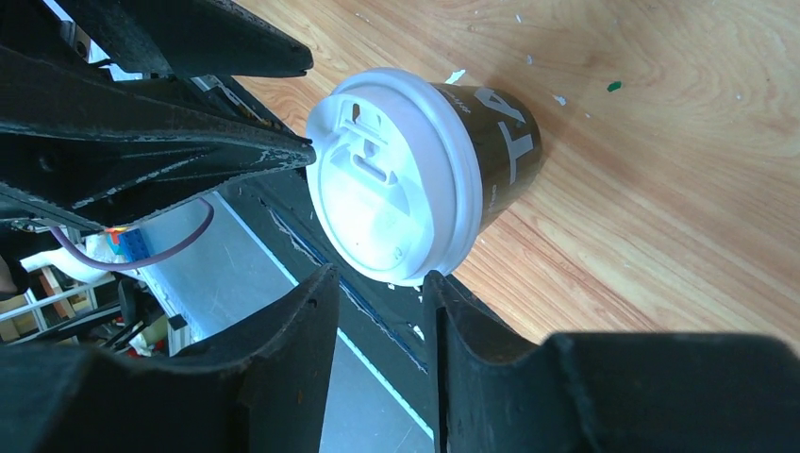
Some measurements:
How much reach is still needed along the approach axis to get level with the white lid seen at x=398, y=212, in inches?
0.7 in
